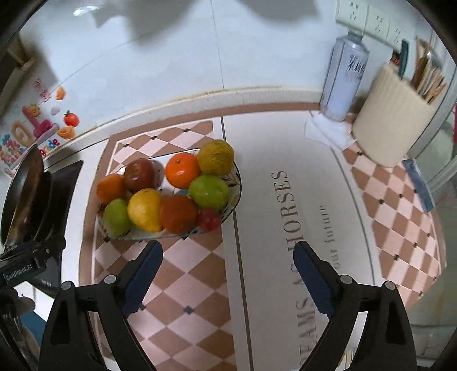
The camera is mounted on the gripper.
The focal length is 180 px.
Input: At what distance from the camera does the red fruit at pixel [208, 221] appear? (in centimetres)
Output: 22.6 cm
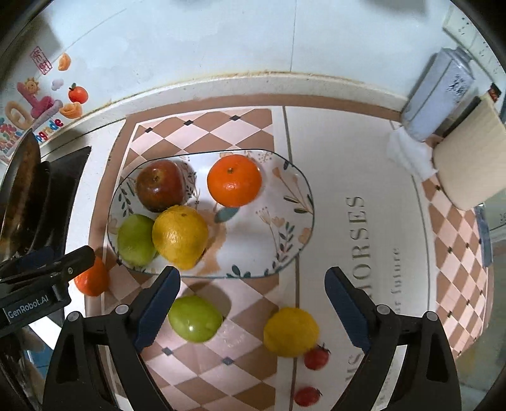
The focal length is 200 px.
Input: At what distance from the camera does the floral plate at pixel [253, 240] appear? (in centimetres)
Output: 22.7 cm
